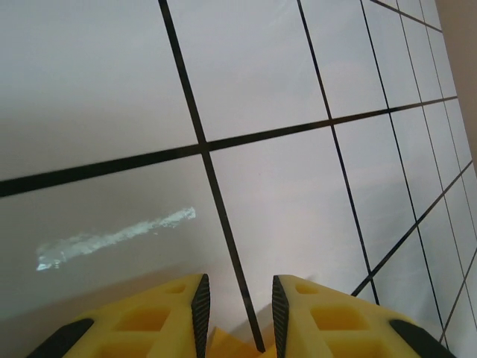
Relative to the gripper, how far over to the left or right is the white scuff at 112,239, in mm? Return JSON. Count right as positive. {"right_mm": -38}
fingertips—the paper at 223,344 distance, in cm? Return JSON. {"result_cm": 2.9}
